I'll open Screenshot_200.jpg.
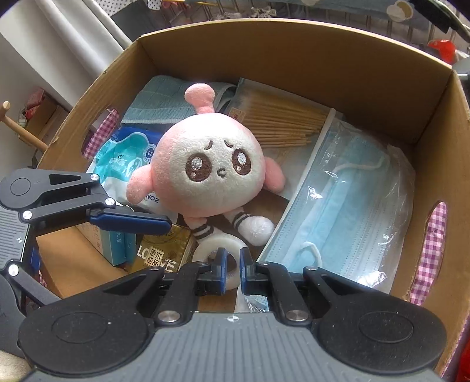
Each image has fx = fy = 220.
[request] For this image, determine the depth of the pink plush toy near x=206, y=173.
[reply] 15.5 cm
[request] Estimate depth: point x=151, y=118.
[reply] 24.6 cm
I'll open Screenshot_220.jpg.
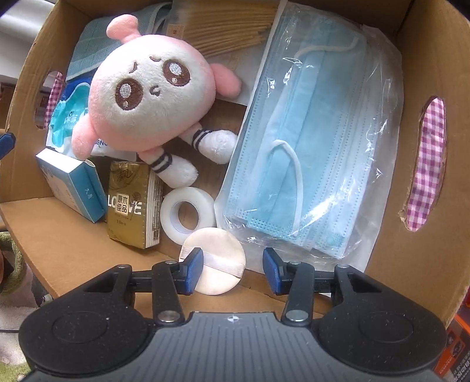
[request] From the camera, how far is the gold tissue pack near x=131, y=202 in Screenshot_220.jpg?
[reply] 17.3 cm
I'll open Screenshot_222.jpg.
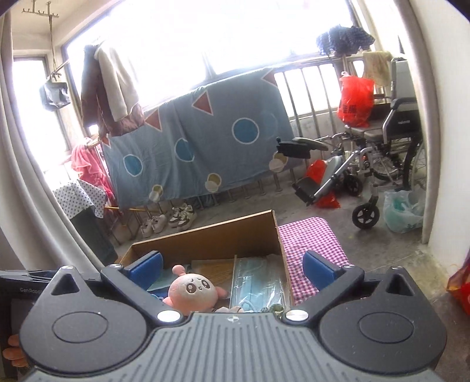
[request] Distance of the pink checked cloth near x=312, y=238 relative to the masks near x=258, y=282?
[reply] 18.8 cm
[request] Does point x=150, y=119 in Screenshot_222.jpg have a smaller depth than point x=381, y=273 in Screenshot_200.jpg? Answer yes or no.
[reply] no
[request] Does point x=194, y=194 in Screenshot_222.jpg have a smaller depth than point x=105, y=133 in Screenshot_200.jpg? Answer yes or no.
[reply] no
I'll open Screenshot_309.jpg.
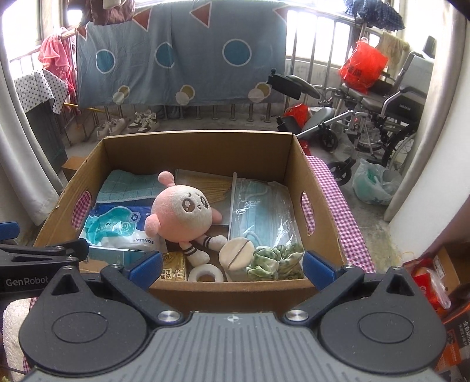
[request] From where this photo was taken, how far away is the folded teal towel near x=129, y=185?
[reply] 38.1 cm
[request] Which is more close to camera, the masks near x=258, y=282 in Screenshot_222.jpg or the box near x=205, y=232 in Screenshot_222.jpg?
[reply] the masks
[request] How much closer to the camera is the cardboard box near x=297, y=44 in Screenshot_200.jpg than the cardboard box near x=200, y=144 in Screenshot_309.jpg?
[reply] 22.6 cm
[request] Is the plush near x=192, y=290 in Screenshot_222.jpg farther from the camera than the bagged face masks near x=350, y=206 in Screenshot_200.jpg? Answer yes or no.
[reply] yes
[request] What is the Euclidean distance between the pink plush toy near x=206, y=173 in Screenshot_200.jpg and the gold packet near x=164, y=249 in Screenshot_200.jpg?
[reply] 8.3 cm
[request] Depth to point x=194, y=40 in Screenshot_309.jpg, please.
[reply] 123.5 cm
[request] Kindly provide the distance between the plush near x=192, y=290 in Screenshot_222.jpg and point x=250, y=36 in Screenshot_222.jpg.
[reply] 193.0 cm
